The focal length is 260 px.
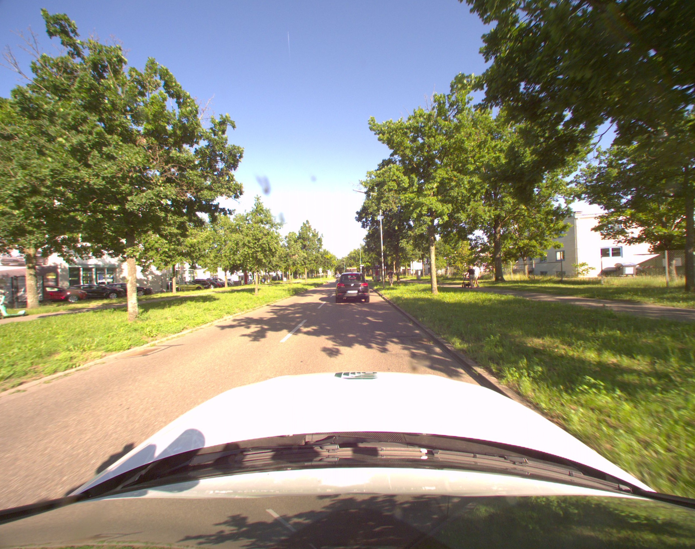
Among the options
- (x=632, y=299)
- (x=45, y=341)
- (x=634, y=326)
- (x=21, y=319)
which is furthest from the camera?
(x=21, y=319)

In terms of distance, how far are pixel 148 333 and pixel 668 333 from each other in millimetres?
11879

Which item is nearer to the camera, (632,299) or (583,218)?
(632,299)

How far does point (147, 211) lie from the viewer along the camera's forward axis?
9.01 meters

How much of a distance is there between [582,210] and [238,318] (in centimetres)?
3546

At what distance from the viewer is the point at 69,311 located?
14417 mm

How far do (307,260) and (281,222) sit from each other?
20709mm

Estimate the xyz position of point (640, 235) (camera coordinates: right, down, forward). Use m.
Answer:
(16.31, -2.08, 14.74)

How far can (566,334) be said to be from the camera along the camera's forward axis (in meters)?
5.22

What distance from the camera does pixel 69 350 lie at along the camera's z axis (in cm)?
580

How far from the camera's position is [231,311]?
37.7 ft

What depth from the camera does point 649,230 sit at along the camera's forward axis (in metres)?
13.7

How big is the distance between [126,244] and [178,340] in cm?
523

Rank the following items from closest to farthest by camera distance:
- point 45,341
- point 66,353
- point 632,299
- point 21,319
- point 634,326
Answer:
point 634,326 < point 66,353 < point 45,341 < point 632,299 < point 21,319

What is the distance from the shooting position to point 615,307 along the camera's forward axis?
795cm

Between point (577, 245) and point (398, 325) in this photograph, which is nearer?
point (398, 325)

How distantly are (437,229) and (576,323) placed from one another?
49.8 feet

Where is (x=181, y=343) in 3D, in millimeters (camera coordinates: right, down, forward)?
(-4345, 1761, 6601)

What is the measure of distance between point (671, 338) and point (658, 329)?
626 millimetres

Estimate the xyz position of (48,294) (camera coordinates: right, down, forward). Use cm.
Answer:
(-2433, 169, 2083)

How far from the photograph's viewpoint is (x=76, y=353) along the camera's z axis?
5352mm

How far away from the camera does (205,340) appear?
264 inches
